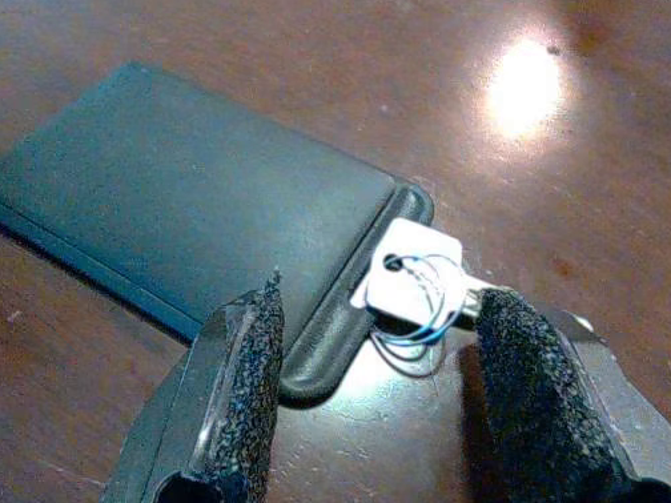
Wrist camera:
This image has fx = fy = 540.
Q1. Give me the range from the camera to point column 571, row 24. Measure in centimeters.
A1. 18.9 centimeters

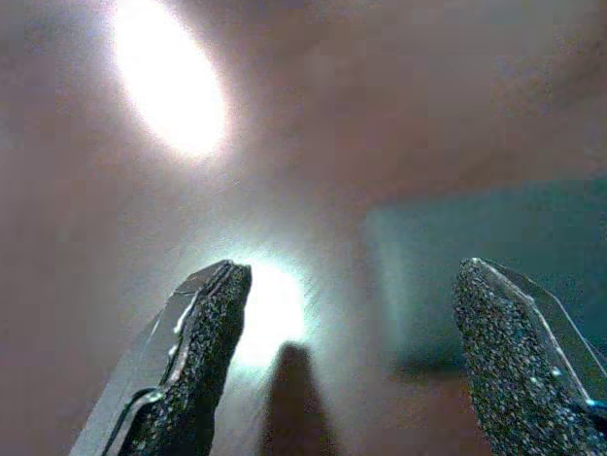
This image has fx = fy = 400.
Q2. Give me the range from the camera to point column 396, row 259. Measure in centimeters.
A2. 14.5 centimeters

